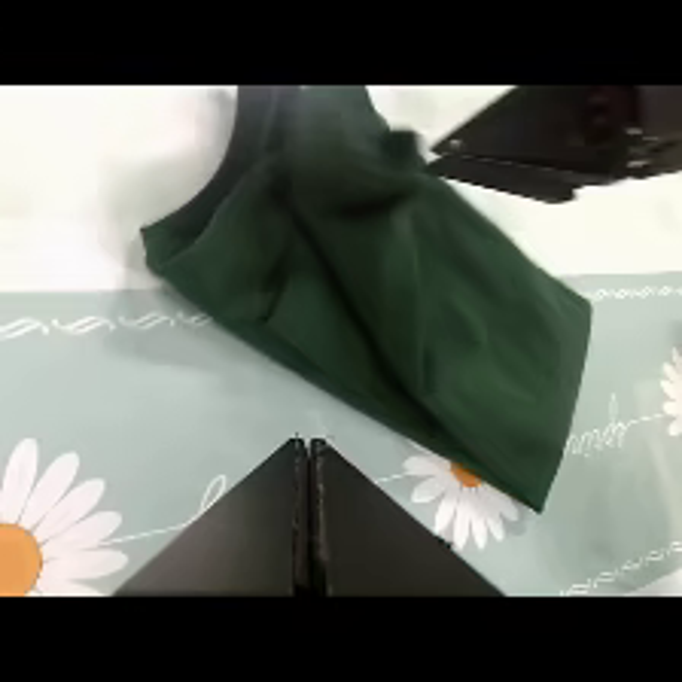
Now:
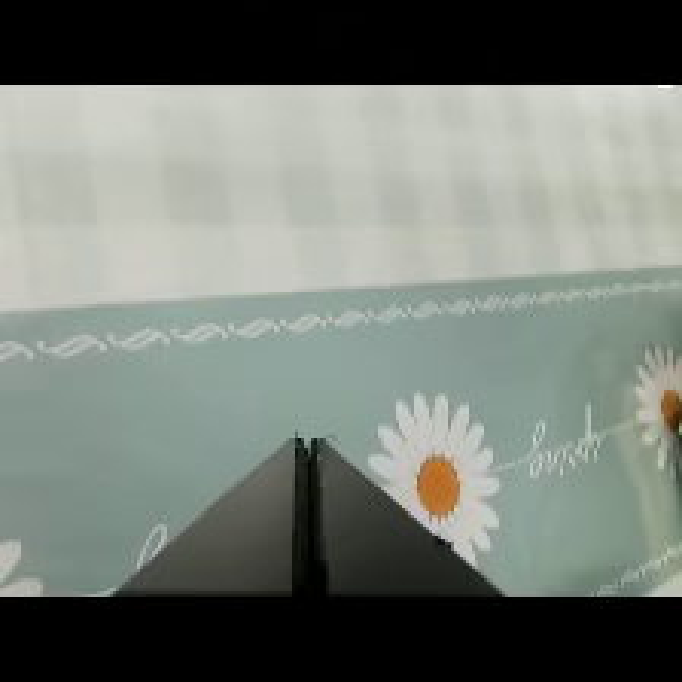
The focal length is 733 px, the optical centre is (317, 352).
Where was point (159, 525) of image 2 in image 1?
[218, 476]
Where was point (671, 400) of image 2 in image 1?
out of view
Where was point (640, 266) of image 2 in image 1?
[670, 268]
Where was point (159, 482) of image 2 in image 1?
[218, 439]
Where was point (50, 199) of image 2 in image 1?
[131, 191]
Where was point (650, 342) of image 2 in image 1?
[678, 340]
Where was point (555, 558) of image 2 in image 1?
[578, 536]
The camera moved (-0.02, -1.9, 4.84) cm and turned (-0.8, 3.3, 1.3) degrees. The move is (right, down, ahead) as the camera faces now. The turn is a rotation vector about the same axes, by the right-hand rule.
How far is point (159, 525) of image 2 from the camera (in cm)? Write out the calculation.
In image 1: (218, 476)
Lens distortion: small
With the camera's turn undone = (218, 476) rotated by (0.8, -3.3, -1.3) degrees = (178, 469)
Parallax in y = 469 - 525 = -56 px
Pixels from centre = 469 - 352 = 117 px
Depth = (focal length * move down - pixels from centre * move ahead) / parallax = (733 * (-1.9) - 117 * 4.84) / (-56) = (-1392.7 - 566.28) / (-56) = -1958.98 / (-56) = 35.0 cm
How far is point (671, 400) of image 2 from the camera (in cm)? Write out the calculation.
In image 1: out of view, so can't triangulate
Estimated depth: about 66.6 cm
